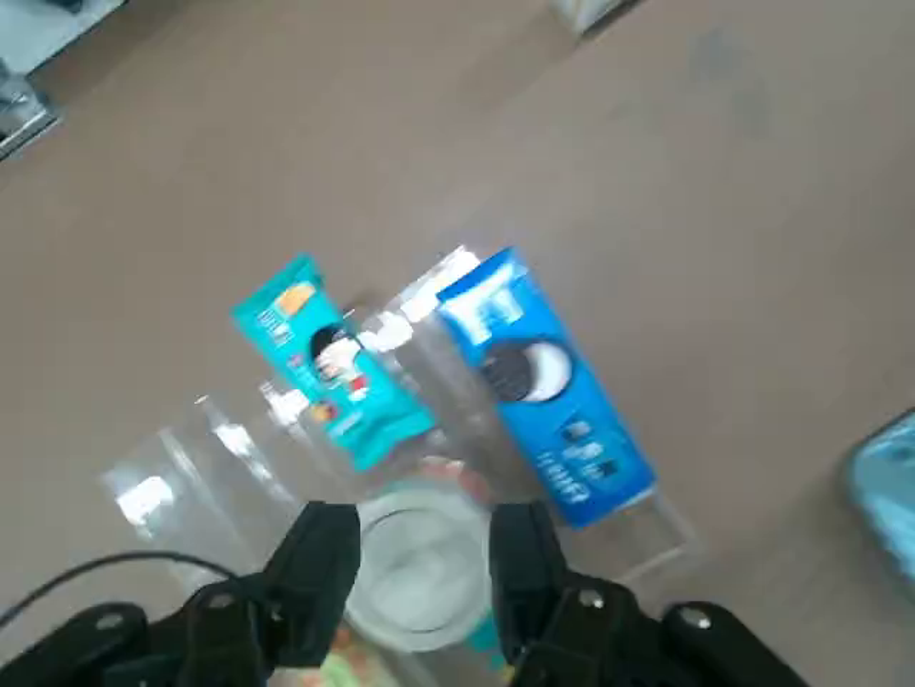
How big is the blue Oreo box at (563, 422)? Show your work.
Actual span ≈ 17.3 cm
Endpoints: (471, 272), (617, 509)
Span in the image = √((617 − 471)² + (509 − 272)²) = 278 px
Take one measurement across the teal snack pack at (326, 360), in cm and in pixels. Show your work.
Actual span ≈ 11.7 cm
Endpoints: (267, 284), (392, 445)
Span in the image = √((392 − 267)² + (445 − 284)²) = 204 px
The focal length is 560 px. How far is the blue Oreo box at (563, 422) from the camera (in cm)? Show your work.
Distance from the camera = focal length × actual span ÷ span in the image = 560 × 17.3 ÷ 278 = 34.8 cm
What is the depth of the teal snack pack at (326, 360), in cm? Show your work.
Distance from the camera = focal length × actual span ÷ span in the image = 560 × 11.7 ÷ 204 = 32.1 cm
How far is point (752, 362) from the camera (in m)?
0.422
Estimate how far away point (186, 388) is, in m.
0.442
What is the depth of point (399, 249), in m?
0.433
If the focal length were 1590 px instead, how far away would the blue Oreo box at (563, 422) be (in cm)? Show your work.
Distance from the camera = focal length × actual span ÷ span in the image = 1590 × 17.3 ÷ 278 = 98.9 cm
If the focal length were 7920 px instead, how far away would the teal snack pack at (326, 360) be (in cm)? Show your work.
Distance from the camera = focal length × actual span ÷ span in the image = 7920 × 11.7 ÷ 204 = 454.2 cm
